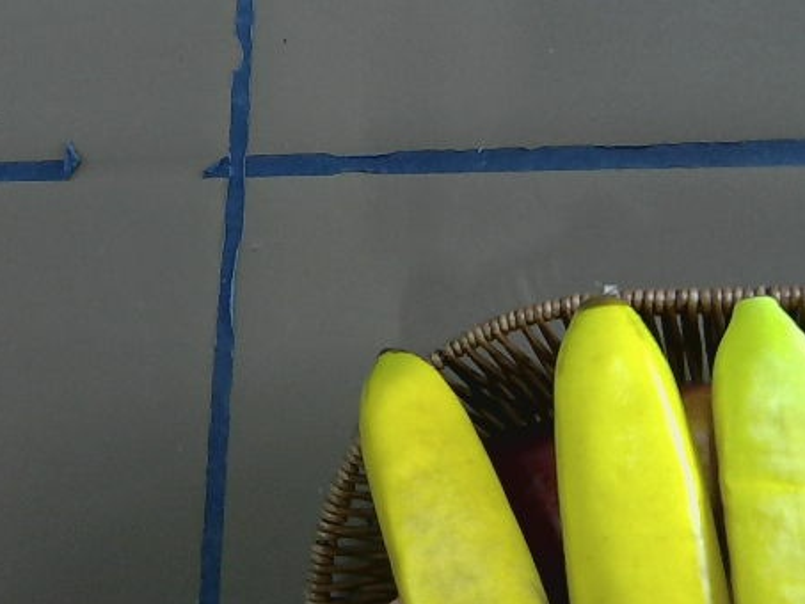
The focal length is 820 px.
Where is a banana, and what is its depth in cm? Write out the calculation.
Location: (638, 530)
Opposite edges: (558, 483), (697, 462)
Apparent size = sqrt((697 - 558)^2 + (483 - 462)^2) = 141 px
Real size ≈ 3.7 cm
Distance from the camera = focal length * real size / apparent size = 820 * 3.7 / 141 = 21.5 cm
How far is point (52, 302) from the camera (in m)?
0.395
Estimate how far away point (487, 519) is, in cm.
22.9
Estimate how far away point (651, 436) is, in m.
0.220
